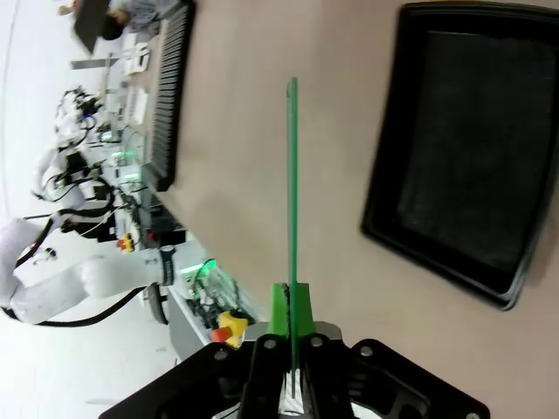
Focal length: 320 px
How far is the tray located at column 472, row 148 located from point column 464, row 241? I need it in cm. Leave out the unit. 6.6
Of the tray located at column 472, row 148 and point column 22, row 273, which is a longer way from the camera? point column 22, row 273
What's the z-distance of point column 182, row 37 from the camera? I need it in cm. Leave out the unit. 60.5
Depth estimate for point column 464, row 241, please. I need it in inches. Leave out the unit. 7.8
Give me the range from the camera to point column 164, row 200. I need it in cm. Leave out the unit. 81.8
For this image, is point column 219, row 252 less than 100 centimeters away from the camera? yep
